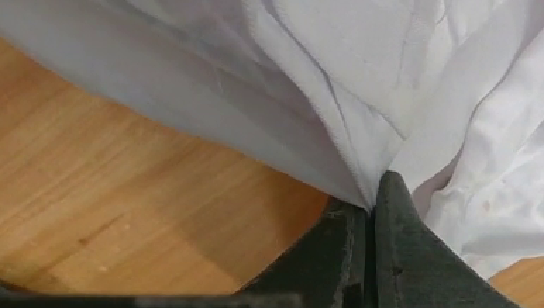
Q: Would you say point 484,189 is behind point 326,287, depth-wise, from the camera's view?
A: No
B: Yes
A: B
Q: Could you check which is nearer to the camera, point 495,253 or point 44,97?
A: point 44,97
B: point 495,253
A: A
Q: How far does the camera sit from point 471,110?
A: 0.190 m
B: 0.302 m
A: A
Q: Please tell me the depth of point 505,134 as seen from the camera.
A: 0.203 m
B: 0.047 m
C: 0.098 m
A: A
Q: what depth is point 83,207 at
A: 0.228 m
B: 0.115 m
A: A
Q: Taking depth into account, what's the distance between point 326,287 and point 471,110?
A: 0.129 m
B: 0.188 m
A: A
